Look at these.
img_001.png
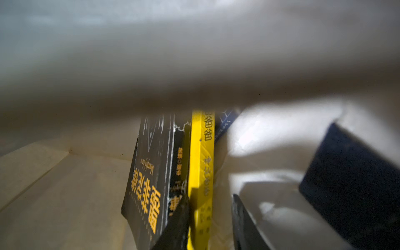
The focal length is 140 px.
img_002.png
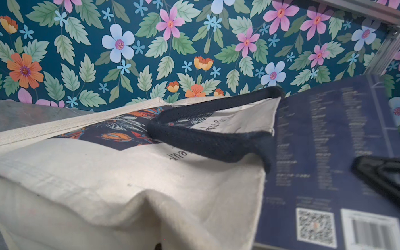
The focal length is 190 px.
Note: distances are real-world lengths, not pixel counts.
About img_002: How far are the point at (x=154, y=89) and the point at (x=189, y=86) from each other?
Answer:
11.0 centimeters
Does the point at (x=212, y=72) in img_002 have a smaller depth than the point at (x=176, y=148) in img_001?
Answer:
no
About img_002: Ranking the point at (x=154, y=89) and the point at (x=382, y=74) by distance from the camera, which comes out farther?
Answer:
the point at (x=382, y=74)
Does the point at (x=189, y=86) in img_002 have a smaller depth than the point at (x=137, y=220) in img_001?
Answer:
no
